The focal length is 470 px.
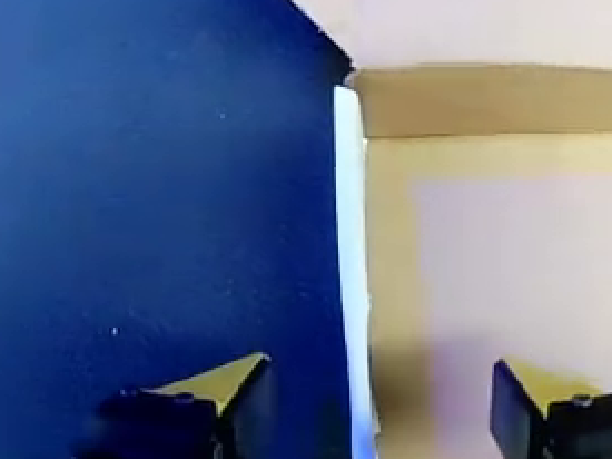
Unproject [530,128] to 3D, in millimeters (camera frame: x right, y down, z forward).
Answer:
(65, -29, 124)

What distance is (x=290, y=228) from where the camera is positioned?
0.140 metres

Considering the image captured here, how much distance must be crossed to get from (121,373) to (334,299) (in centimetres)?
7.8

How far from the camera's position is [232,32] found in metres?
0.146

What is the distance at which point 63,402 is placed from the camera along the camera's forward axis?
14.9 centimetres

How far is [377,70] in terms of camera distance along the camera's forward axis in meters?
0.098

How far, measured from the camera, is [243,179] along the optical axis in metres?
0.143

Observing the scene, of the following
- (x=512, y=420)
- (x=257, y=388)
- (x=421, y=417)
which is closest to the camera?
(x=512, y=420)

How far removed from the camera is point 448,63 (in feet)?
0.312

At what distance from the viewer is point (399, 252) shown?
13.2 centimetres

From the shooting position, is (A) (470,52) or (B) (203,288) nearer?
(A) (470,52)

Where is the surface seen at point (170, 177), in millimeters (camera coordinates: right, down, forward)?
(-44, -16, 146)

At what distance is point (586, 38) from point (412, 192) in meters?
0.065

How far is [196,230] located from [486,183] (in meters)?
0.089

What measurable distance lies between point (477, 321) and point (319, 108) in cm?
8.0

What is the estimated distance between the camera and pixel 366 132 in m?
0.131

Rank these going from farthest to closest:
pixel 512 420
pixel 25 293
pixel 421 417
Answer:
pixel 25 293, pixel 421 417, pixel 512 420

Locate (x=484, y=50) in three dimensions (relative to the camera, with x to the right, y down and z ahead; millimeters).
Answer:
(38, -39, 92)

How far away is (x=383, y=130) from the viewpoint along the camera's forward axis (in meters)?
0.129

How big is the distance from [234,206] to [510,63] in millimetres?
89

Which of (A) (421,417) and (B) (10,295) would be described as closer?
(A) (421,417)

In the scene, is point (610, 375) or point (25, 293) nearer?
point (610, 375)

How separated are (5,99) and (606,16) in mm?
208
